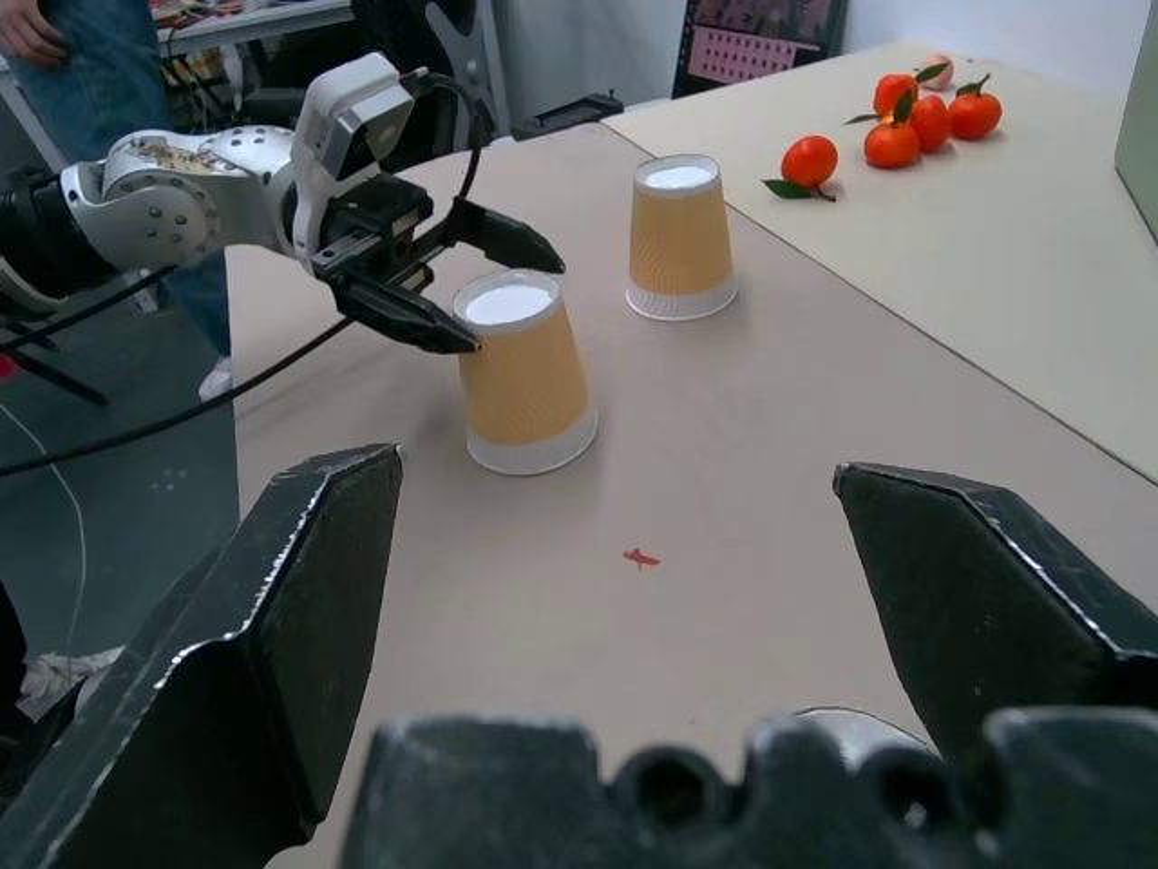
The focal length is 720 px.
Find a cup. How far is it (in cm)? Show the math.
Pixel: (532, 420)
Opposite edges: (515, 273), (536, 472)
Size in pixels = sqrt((536 - 515)**2 + (472 - 273)**2) = 200 px
Physical size ~ 10.1 cm
Distance from the camera = focal length * physical size / size in pixels = 720 * 10.1 / 200 = 36.4 cm
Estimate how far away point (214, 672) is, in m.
0.057
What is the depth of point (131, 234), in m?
0.364
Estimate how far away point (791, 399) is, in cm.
39.0
